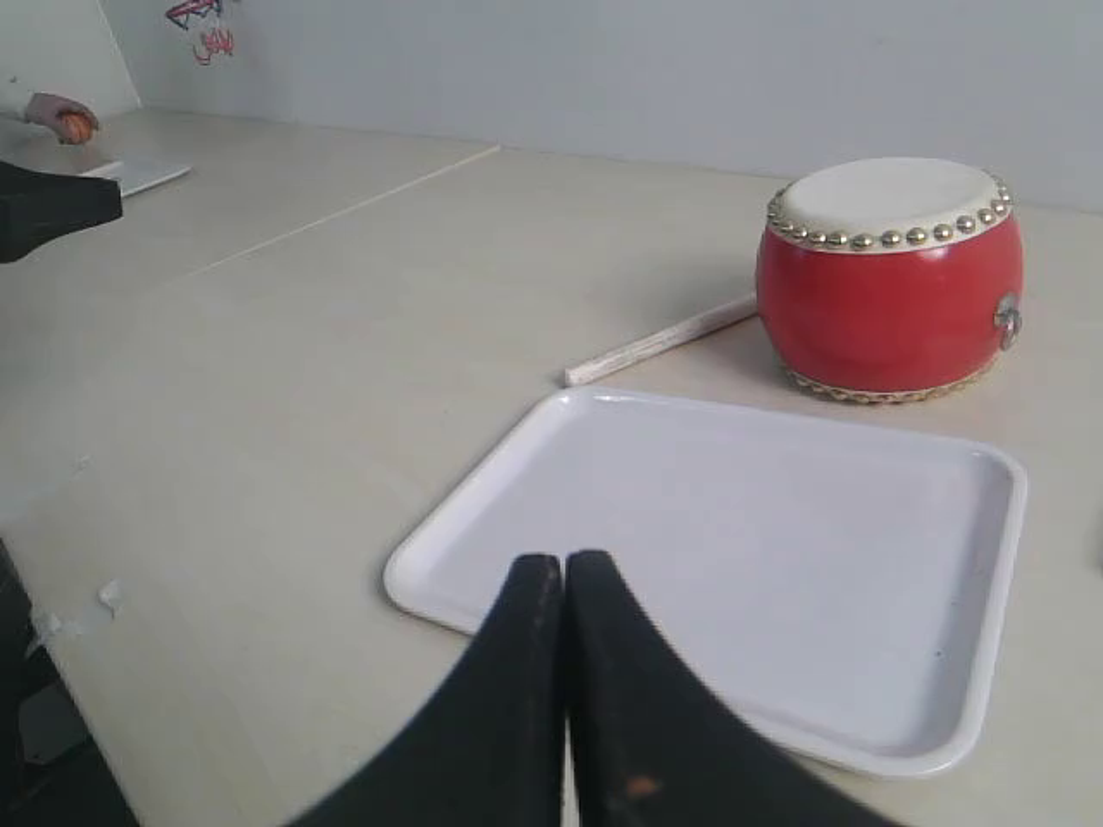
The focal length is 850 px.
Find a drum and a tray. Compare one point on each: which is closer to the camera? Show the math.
Drum: pixel (890, 274), depth ≈ 42.9 cm
Tray: pixel (821, 564), depth ≈ 38.2 cm
Depths: 38.2 < 42.9
Answer: tray
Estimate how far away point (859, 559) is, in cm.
38.1
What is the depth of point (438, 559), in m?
0.428
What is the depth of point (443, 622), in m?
0.384
